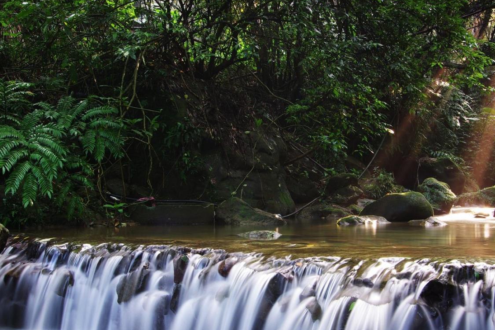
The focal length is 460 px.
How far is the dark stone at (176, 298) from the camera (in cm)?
478.9
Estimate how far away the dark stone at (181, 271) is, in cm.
494.9
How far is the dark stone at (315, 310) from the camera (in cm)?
393.0
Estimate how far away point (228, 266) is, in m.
4.750
